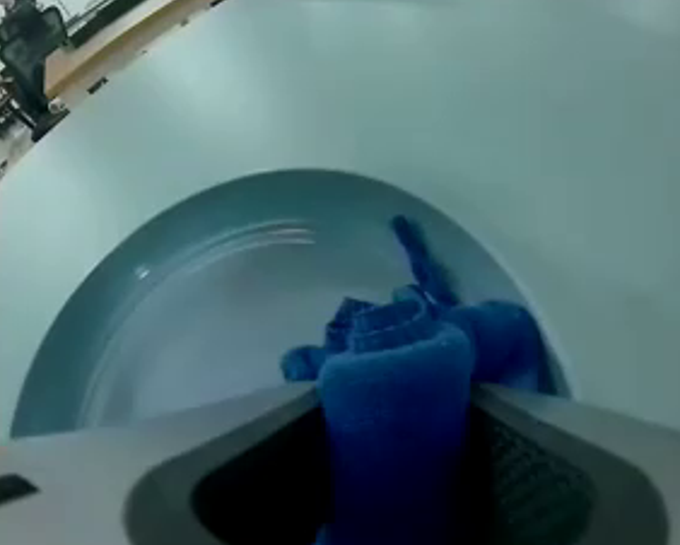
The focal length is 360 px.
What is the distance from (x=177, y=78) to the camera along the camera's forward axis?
41.0 centimetres

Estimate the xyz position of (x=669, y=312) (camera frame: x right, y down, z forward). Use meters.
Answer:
(0.127, 0.022, 0.110)

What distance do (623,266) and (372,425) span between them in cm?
12.3

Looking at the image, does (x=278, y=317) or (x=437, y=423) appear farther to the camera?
(x=278, y=317)

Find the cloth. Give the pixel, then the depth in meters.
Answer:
(394, 430), 0.087 meters

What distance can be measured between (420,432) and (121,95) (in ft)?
1.929

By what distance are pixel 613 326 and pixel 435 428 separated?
0.088 metres

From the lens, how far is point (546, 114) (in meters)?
0.179

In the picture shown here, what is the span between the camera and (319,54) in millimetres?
313

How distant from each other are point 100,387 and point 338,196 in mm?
166

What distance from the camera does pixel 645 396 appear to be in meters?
0.102

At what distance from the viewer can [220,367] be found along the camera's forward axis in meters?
0.170

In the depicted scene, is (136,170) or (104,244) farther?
(136,170)

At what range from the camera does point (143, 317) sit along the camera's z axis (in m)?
0.197

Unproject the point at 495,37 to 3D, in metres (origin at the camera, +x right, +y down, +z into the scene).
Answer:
(0.124, -0.190, 0.236)

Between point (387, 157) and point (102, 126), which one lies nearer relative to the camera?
point (387, 157)

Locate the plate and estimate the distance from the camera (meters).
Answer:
(177, 321), 0.190 meters

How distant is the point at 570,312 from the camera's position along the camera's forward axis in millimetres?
127

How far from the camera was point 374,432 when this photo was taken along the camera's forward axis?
0.088 metres
